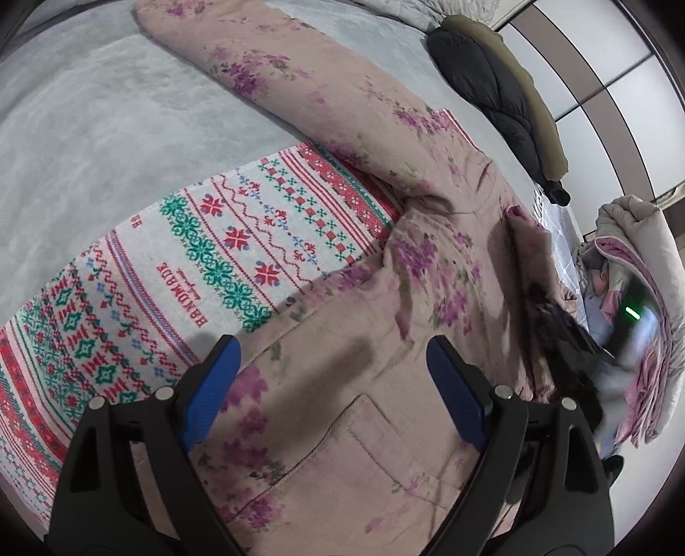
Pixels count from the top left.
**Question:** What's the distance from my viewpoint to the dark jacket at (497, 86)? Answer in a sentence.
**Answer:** From the viewpoint of this photo, the dark jacket at (497, 86) is 43.3 cm away.

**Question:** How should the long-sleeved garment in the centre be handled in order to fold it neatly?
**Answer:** Smooth it flat first, then fold the sleeves inwards before folding the body.

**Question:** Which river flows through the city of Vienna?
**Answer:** The Danube flows through Vienna.

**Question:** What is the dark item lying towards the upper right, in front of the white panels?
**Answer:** A black padded jacket

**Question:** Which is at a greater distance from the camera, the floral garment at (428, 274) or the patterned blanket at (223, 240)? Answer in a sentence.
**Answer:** When the floral garment at (428, 274) and the patterned blanket at (223, 240) are compared by camera distance, the farther is the floral garment.

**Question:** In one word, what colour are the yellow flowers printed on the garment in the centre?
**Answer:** Purple

